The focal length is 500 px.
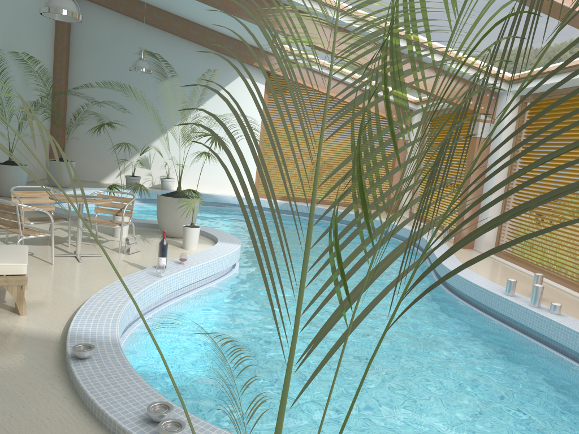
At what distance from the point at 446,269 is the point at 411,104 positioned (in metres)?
7.76

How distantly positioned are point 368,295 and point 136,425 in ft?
14.9

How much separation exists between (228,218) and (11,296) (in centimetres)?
776

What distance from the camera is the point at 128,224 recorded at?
6666mm

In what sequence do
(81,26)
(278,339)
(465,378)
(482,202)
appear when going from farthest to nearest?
1. (81,26)
2. (482,202)
3. (278,339)
4. (465,378)

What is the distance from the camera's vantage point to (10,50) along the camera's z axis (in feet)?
36.1

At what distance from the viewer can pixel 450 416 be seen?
374cm

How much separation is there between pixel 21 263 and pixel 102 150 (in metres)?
10.9

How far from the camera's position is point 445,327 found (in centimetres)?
580

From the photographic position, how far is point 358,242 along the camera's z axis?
10.9 metres

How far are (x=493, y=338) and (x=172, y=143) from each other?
10.9 meters

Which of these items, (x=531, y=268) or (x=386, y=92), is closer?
(x=386, y=92)

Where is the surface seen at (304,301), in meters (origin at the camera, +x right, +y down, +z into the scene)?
(0.18, 1.04, 6.18)

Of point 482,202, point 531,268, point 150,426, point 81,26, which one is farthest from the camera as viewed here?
point 81,26

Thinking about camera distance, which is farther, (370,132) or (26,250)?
(26,250)

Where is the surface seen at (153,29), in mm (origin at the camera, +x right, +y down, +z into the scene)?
(-3753, -5189, 13840)

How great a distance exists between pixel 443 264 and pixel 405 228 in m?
3.74

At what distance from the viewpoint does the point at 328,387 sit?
3994 millimetres

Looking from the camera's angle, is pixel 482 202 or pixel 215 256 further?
pixel 482 202

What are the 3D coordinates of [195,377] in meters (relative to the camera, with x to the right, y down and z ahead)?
(-0.73, 1.25, 3.91)

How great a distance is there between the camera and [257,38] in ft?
41.5

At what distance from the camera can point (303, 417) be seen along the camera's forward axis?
350 cm

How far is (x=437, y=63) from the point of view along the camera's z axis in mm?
1081
